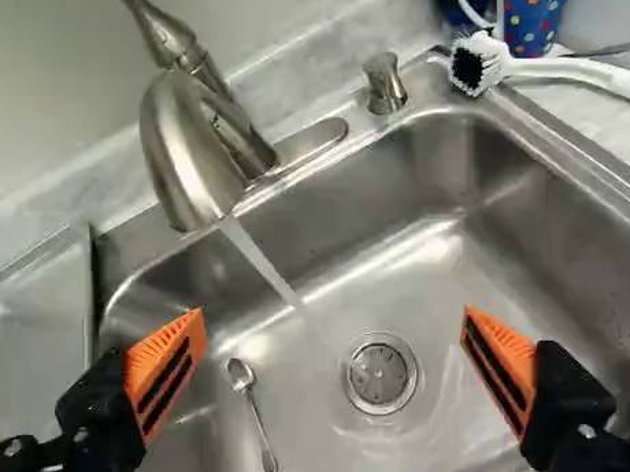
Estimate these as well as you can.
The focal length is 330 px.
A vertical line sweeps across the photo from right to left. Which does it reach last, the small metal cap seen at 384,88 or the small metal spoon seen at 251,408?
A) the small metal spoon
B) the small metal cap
A
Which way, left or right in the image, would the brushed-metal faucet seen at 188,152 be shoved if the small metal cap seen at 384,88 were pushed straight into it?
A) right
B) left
B
